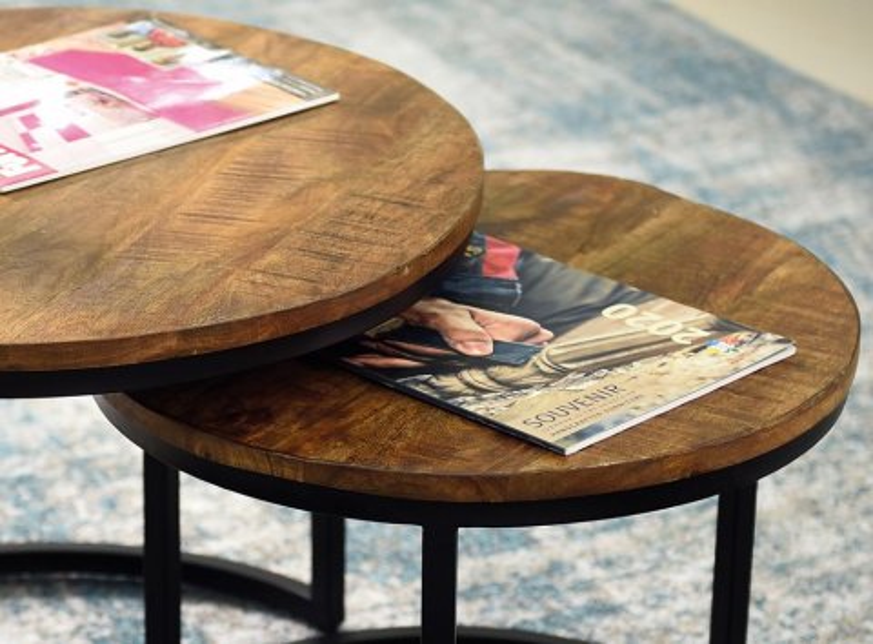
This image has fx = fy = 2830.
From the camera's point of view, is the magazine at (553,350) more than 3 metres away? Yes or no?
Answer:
no
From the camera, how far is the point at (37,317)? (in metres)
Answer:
Estimated at 1.62 metres.
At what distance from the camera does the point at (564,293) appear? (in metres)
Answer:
I'd estimate 1.85 metres.
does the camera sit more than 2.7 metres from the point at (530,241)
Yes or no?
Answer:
no
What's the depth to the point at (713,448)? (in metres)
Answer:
Around 1.65 metres.
